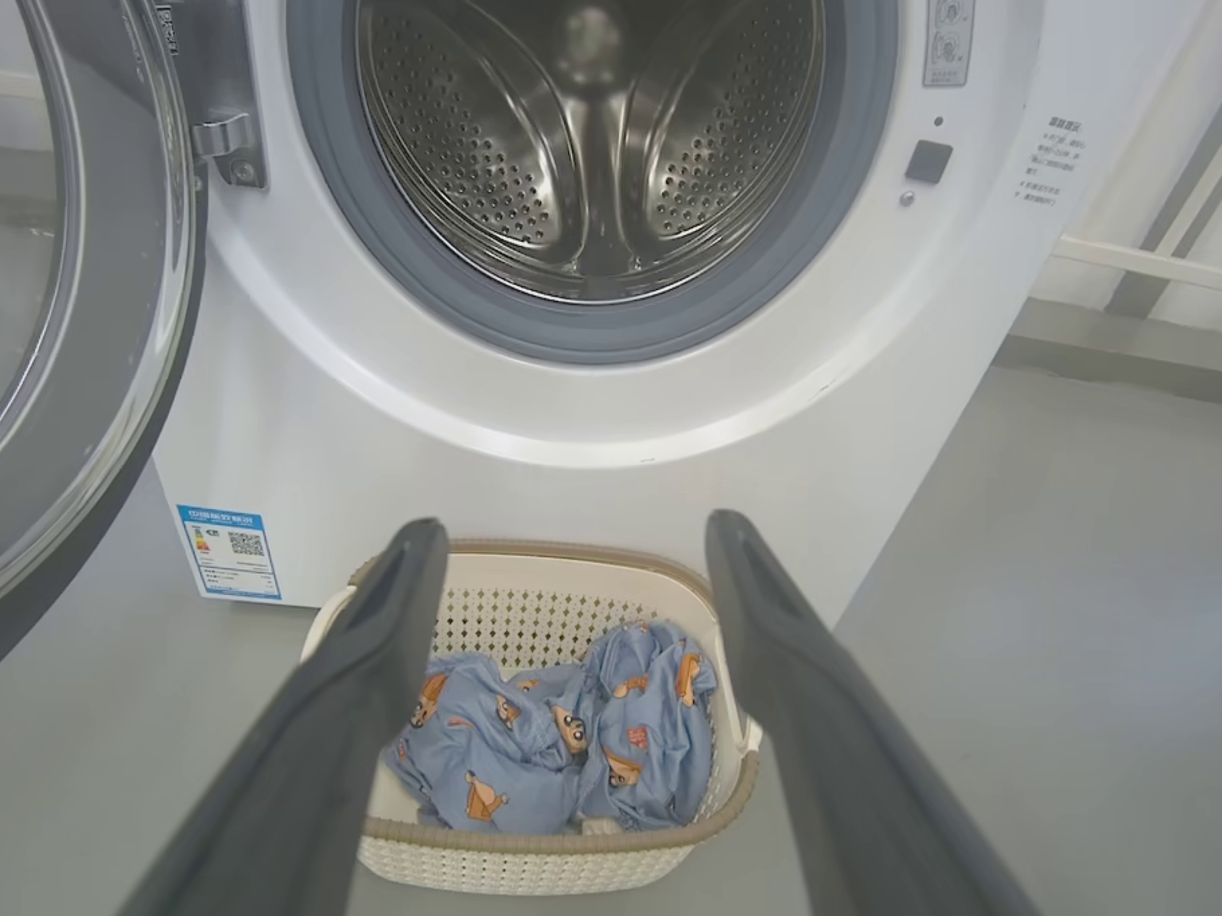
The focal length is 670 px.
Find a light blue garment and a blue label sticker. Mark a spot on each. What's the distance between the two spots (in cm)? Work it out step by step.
Light blue garment: pixel (650, 759), depth ≈ 45.1 cm
Blue label sticker: pixel (226, 535), depth ≈ 53.6 cm
Difference across the image ≈ 36.2 cm
Depth difference = 53.6 − 45.1 = 8.5 cm
Straight-line distance = √(difference across the image² + depth difference²) = √(36.2² + 8.5²) = 37.2 cm
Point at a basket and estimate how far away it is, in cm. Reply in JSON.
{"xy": [536, 595], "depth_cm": 55.8}
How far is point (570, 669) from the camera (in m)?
0.548
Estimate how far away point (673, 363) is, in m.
0.466
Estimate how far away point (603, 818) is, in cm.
45.6
